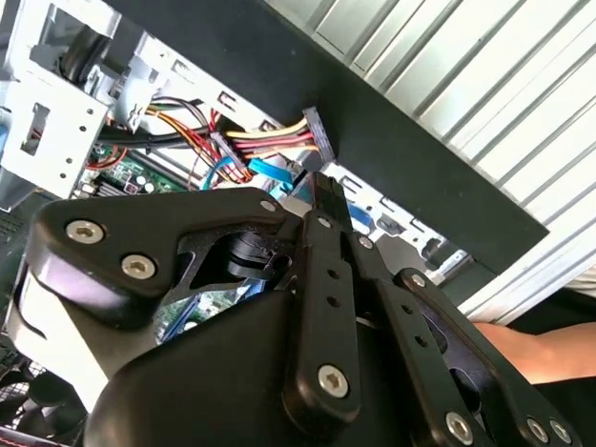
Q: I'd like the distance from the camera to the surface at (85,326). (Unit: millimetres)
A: 67 millimetres
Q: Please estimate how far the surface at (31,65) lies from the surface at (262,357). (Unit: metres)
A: 0.170 metres
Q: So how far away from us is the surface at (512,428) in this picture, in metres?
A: 0.082 metres
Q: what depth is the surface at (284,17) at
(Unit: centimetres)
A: 14.3 centimetres
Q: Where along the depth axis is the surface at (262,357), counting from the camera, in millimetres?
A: 71 millimetres
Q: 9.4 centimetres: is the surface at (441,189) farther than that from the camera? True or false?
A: true
